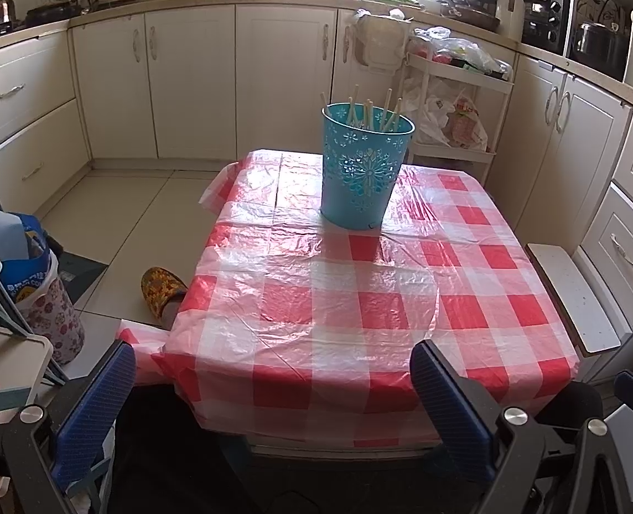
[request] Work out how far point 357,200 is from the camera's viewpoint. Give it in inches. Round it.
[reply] 18 in
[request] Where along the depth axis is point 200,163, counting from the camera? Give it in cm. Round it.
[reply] 140 cm
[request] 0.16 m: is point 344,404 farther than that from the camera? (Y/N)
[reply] Y
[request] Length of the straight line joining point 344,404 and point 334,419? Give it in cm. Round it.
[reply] 3 cm
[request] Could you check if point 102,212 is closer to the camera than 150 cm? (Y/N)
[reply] Y
